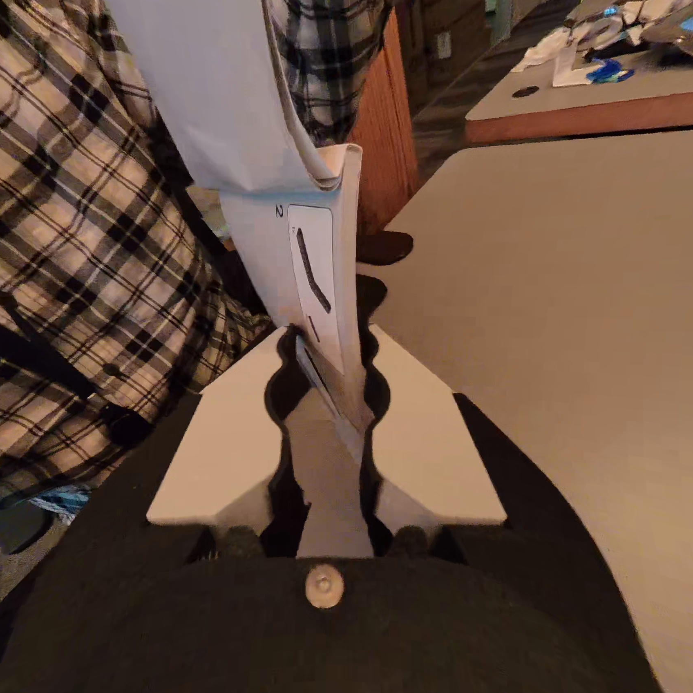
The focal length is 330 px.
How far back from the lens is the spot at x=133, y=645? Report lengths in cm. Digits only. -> 4.0
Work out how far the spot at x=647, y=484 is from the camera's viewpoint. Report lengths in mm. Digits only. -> 192
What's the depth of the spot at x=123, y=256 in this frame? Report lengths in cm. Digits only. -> 30.1
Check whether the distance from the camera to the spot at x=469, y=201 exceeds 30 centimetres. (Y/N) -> Y
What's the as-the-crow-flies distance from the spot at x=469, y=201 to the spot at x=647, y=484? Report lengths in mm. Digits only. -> 351
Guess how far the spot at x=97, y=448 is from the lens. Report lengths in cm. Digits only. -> 30.5
